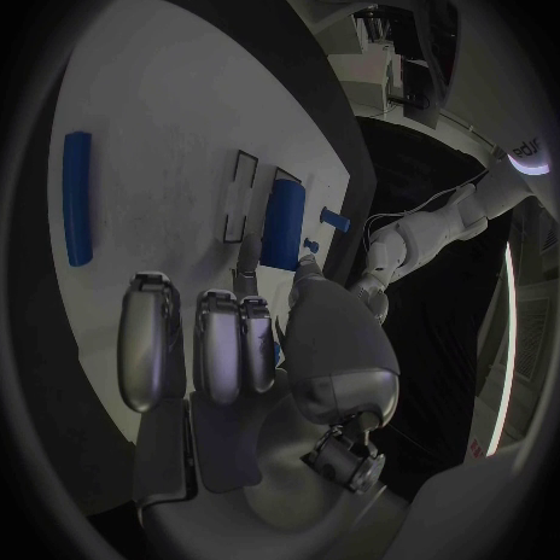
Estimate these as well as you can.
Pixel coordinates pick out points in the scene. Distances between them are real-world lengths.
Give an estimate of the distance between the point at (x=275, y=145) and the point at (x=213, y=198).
approx. 71 millimeters
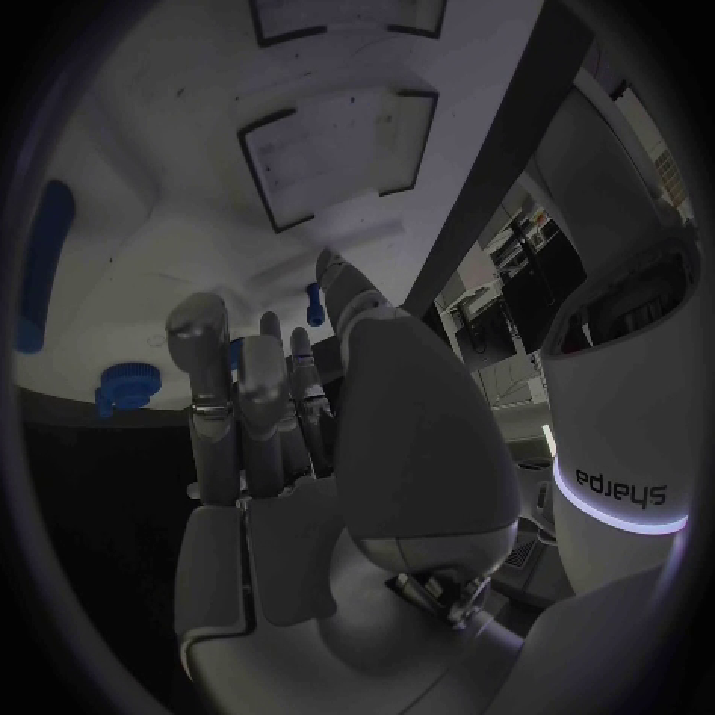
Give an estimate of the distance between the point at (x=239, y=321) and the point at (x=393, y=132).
approx. 141 millimeters
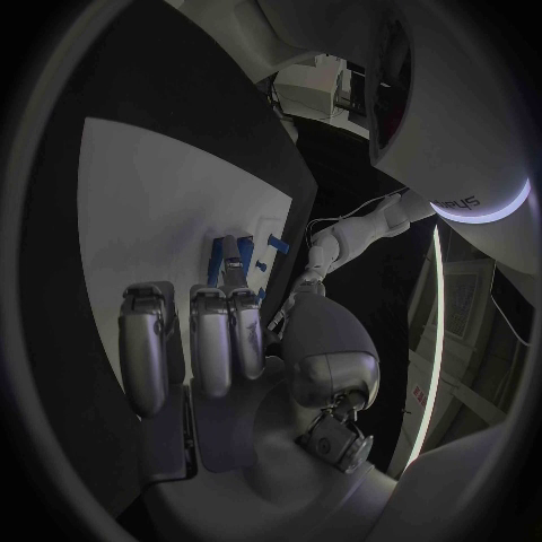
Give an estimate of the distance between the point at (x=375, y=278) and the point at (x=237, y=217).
approx. 1214 millimeters
